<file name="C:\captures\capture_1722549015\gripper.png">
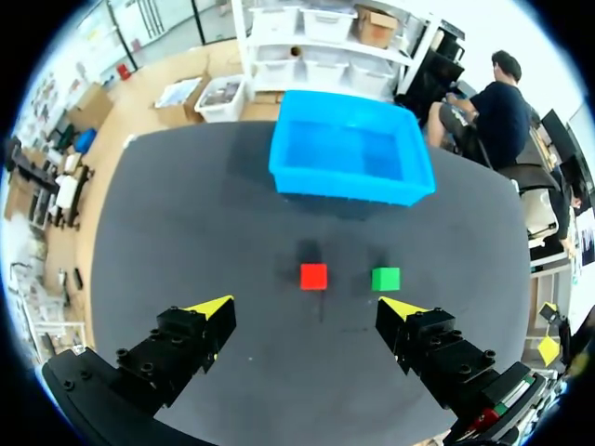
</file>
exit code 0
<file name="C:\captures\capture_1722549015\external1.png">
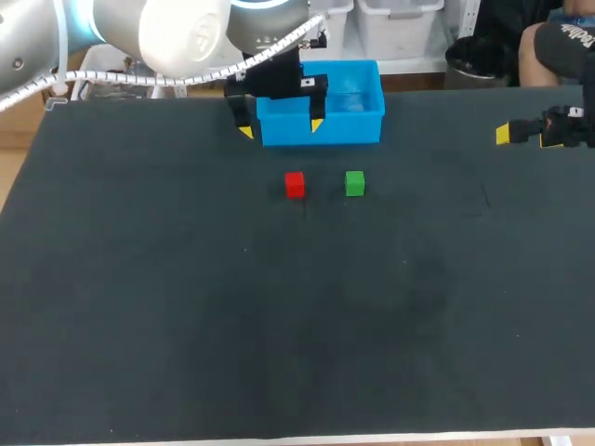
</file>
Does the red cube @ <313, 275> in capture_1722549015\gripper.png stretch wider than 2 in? no
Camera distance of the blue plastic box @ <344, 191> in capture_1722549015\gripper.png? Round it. ~11 in
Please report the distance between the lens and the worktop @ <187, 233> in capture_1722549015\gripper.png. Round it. ~10 in
